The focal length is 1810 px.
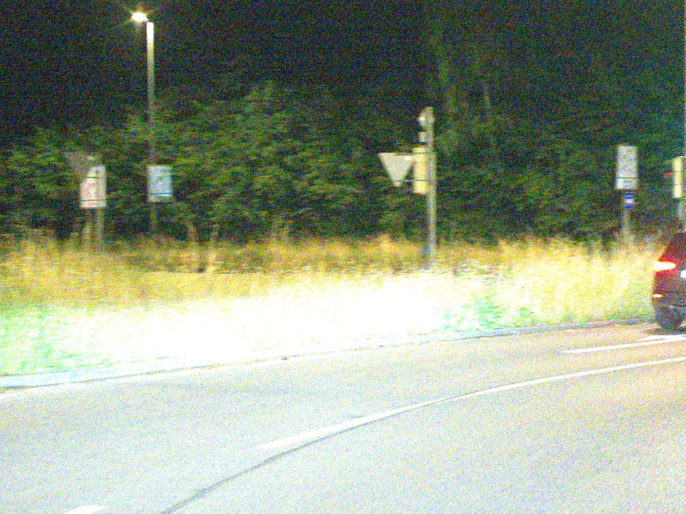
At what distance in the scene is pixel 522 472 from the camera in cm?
1171

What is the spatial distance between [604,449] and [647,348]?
10.3 meters

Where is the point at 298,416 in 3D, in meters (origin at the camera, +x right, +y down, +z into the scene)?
(-0.36, 1.28, 14.56)

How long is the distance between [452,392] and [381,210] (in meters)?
56.2

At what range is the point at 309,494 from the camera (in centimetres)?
1044

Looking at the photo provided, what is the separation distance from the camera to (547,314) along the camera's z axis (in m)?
25.8

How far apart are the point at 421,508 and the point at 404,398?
19.7 feet

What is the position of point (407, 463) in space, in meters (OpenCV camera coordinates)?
(0.42, 1.35, 11.84)

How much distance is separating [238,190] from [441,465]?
64797 millimetres

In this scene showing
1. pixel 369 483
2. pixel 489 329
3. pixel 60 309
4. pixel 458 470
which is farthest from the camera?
pixel 489 329

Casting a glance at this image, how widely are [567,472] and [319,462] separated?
162 cm

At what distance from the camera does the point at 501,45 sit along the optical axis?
220 ft

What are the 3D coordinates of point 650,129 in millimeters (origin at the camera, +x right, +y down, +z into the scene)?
(11367, -4683, 66793)

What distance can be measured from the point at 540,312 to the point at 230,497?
50.8 feet

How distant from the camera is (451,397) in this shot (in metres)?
16.3

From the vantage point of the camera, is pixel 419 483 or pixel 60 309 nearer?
pixel 419 483

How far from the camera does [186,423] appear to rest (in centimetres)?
1392

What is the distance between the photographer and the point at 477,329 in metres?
23.9

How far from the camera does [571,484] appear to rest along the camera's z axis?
36.3 feet

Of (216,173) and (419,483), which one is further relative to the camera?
(216,173)

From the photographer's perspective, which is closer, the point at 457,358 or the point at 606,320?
the point at 457,358

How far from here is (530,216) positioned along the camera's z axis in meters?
69.8

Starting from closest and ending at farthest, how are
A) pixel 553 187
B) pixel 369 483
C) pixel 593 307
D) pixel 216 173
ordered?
pixel 369 483, pixel 593 307, pixel 553 187, pixel 216 173
